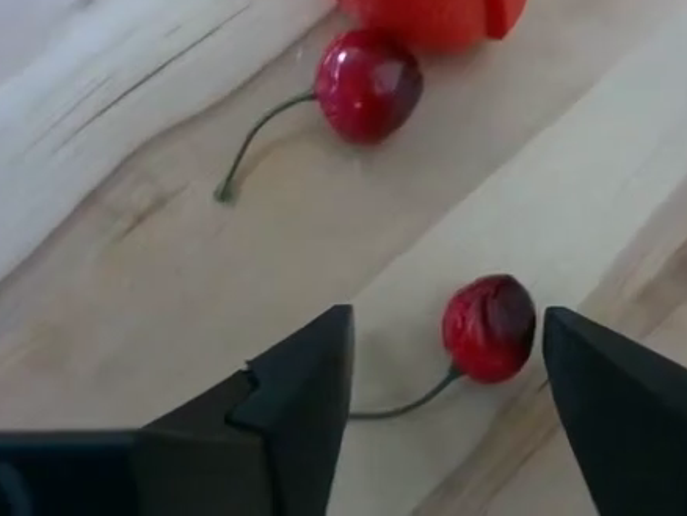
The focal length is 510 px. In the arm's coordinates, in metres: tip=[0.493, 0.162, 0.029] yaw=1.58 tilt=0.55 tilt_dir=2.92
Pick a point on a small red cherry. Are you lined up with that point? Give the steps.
Small red cherry: pixel (488, 319)
Spot straight below the gripper: (451, 327)
Error right in the image ≈ 0.006 m
Error up in the image ≈ 0.001 m
Image right, in the arm's axes = (cos(yaw), sin(yaw)) = (cos(1.58), sin(1.58)) = (-0.009, 1.000)
Image up, in the arm's axes = (-sin(yaw), cos(yaw)) = (-1.000, -0.009)
Move = error right × image right + error up × image up = 0.006 × (-0.009, 1.000) + 0.001 × (-1.000, -0.009) = (-0.001, 0.006) m
Goal = tip + move = (0.493, 0.162) + (-0.001, 0.006) = (0.492, 0.168) m
Distance to move = √((-0.001)² + 0.006²) = 0.006 m
Lined up (within 0.02 m)? 0.006 < 0.02, so yes
